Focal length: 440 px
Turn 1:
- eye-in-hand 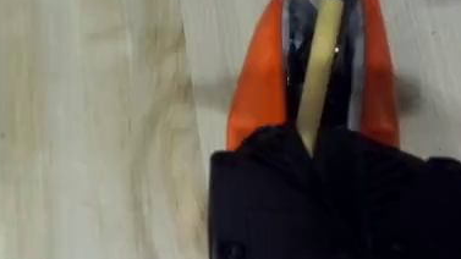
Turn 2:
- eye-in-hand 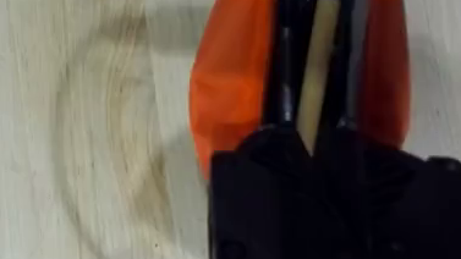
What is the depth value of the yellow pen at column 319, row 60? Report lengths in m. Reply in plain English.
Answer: About 0.195 m from the camera.
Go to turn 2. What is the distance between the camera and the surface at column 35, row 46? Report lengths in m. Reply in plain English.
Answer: Roughly 0.283 m from the viewpoint.
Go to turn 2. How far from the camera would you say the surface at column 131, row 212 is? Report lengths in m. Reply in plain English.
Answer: Close to 0.286 m.
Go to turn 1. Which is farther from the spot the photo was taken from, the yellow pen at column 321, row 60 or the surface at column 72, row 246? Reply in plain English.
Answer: The farther one is the surface at column 72, row 246.
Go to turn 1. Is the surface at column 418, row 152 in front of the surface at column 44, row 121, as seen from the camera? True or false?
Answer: true
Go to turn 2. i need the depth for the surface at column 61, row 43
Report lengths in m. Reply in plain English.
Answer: Looks like 0.282 m.
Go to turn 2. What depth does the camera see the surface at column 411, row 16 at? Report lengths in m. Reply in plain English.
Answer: About 0.266 m.
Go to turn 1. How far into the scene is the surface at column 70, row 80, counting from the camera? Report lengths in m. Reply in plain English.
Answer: Estimated at 0.372 m.
